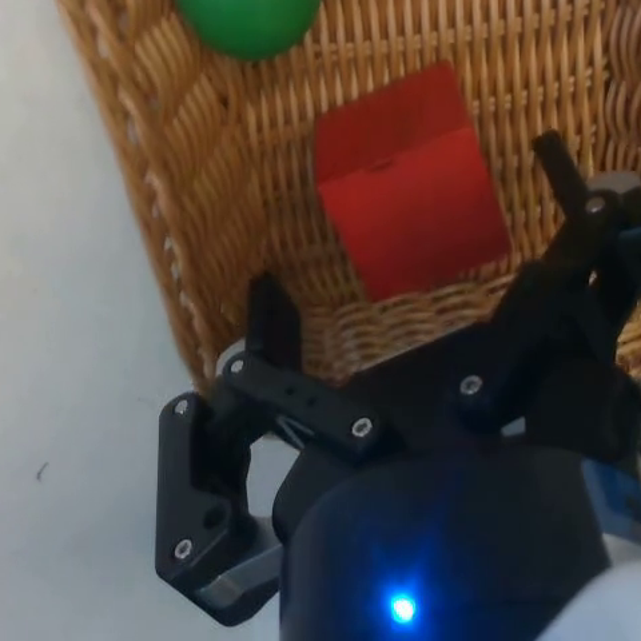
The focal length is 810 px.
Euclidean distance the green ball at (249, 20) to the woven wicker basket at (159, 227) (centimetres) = 7
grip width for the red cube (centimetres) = 5
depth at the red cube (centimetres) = 24
